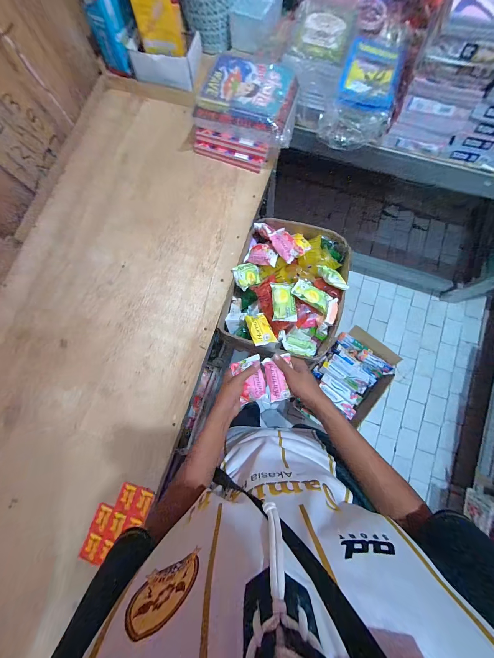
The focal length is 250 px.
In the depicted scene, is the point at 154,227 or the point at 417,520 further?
the point at 154,227

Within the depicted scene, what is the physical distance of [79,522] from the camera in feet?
1.865

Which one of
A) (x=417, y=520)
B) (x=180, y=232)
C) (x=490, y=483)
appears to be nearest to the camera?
(x=417, y=520)

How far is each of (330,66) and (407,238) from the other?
1.170 meters

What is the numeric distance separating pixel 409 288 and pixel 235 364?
4.271 ft

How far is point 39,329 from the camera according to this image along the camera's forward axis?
650mm

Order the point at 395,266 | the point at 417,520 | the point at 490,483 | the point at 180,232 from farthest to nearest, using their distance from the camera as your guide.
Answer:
the point at 395,266 > the point at 490,483 > the point at 180,232 > the point at 417,520

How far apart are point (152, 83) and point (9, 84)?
0.389 meters

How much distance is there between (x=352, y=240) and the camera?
1.597 m

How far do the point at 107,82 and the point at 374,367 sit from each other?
1.434 metres

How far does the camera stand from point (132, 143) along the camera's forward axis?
0.776 meters

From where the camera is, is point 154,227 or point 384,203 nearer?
point 154,227

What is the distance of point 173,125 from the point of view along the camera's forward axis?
2.519 feet

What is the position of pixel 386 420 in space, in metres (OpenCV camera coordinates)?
(0.731, 0.481, 1.305)

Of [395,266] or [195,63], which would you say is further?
[395,266]

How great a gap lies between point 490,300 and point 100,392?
5.933 ft

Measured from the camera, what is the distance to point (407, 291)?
140.5 centimetres

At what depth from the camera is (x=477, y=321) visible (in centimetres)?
135.4

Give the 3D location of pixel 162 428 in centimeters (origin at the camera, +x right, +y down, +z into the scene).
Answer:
(-20.4, 24.1, 59.9)

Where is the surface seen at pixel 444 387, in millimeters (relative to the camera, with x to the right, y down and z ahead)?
(1050, 313, 1317)

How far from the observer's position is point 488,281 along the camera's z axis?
1261 mm

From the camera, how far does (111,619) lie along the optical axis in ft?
0.712

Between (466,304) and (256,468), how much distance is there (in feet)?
5.272
